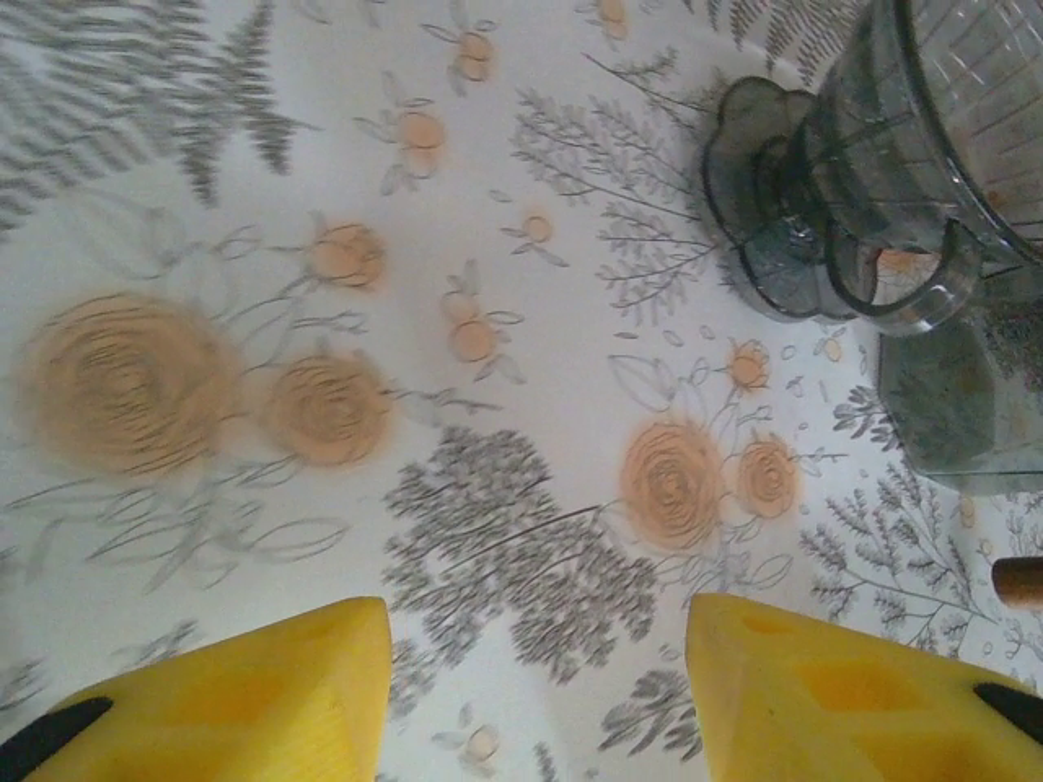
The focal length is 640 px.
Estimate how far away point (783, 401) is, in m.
0.228
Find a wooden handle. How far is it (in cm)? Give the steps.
Pixel: (1016, 577)
Edges: (1017, 557), (1017, 606)
Span in pixels = 606 - 557 = 49 px
Real span ≈ 1.8 cm
Depth = focal length × real span / span in pixels = 640 × 1.8 / 49 = 23.5 cm
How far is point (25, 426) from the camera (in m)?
0.125
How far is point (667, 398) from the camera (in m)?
0.202
